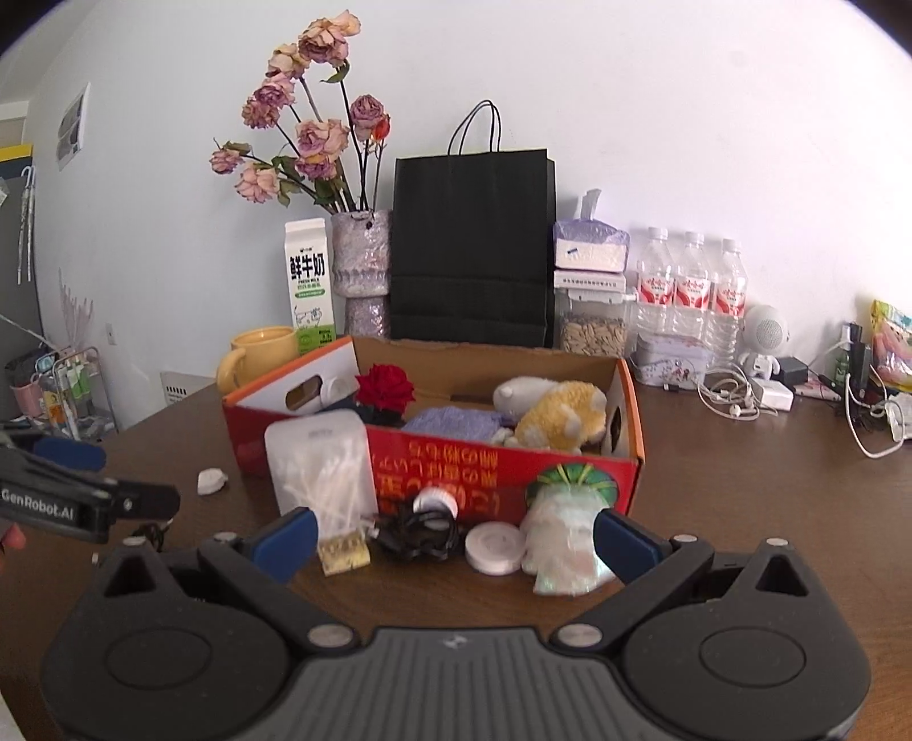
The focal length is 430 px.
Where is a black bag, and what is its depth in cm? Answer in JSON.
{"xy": [472, 245], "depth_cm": 59.7}
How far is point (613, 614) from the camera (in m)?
0.061
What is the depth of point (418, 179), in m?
0.589
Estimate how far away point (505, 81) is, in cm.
55.9
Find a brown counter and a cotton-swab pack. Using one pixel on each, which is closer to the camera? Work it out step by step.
Brown counter: at (741, 514), depth ≈ 28.2 cm
Cotton-swab pack: at (323, 473), depth ≈ 24.3 cm
Comparison: 24.3 < 28.2
Answer: cotton-swab pack
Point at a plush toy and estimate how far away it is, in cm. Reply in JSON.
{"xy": [561, 412], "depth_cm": 33.8}
